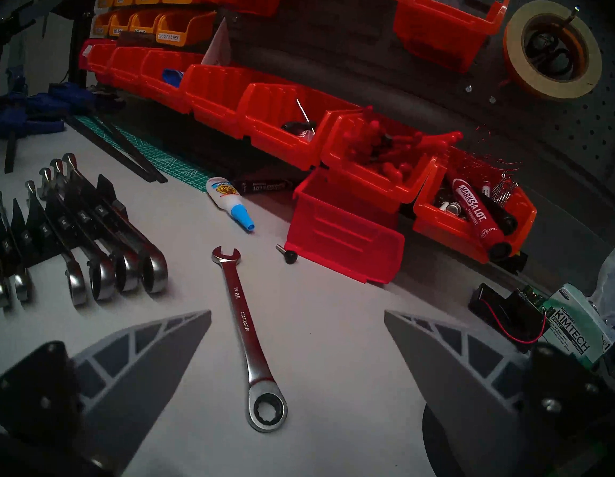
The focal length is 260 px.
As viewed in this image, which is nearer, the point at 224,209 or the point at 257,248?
the point at 257,248

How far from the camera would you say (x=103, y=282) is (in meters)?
0.17

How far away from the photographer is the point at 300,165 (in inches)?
11.81

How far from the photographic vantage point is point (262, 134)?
11.43 inches

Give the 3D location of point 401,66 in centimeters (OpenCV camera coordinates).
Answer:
(13.7, -24.9, 35.3)

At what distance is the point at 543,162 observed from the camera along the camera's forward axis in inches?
12.37

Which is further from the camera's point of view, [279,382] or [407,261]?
[407,261]

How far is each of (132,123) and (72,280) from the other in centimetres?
47.3

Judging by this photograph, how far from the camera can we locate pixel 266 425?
5.78 inches

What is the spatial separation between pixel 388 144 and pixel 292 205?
0.560 ft

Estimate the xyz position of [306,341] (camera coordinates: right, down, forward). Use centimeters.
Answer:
(0.0, 8.6, 21.5)

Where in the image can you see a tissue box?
(578, 329)

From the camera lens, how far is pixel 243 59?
0.46 meters

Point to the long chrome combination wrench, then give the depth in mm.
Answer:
[247,337], 194 mm

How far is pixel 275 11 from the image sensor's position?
1.267ft

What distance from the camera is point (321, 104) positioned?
15.31 inches

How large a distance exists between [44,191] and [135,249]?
151 mm

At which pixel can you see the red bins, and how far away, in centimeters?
[345, 232], 27.4 centimeters

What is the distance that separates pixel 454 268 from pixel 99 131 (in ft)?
2.20

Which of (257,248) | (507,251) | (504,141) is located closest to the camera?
(507,251)
